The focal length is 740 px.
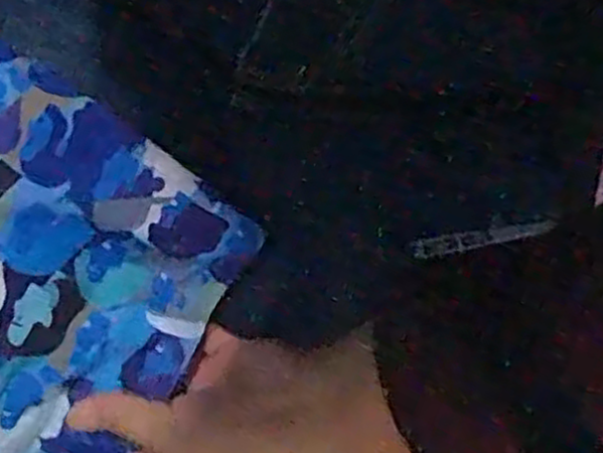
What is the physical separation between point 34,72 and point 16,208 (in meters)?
0.066

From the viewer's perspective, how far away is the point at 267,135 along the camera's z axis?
0.380 m

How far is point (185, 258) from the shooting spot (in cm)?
37.5

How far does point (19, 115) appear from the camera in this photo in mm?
336

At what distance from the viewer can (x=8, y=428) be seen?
356 mm

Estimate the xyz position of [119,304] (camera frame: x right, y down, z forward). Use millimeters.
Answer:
(-90, 39, 367)

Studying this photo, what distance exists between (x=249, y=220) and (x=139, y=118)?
76 millimetres

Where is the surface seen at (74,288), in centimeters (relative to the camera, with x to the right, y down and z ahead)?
(-11.1, 3.1, 36.0)

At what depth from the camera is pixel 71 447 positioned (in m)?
0.368

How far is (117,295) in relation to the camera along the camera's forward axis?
1.204ft

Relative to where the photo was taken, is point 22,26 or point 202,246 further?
point 202,246

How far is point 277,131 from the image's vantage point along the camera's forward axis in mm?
380

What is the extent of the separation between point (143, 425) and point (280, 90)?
0.178m

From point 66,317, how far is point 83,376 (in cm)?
3.0

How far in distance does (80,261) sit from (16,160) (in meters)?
0.060

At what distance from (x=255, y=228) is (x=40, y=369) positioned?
12.6 cm

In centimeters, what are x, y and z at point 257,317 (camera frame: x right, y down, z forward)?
(-2.2, 4.4, 37.5)

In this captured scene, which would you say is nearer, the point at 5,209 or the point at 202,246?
the point at 5,209

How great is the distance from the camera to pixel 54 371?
357mm

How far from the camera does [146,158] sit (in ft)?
1.188
